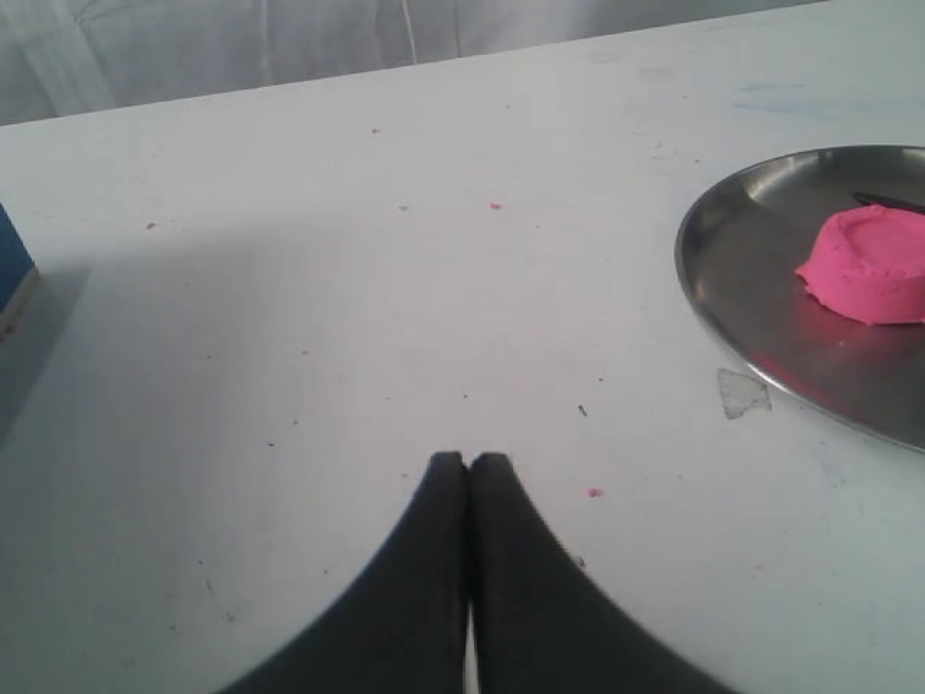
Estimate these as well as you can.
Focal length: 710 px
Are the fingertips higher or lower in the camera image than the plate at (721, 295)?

lower

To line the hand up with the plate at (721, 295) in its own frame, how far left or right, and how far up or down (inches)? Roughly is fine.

right 5, then down 2

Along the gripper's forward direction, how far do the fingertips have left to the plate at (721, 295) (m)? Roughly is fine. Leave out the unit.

0.26

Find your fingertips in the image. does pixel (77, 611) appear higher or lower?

lower

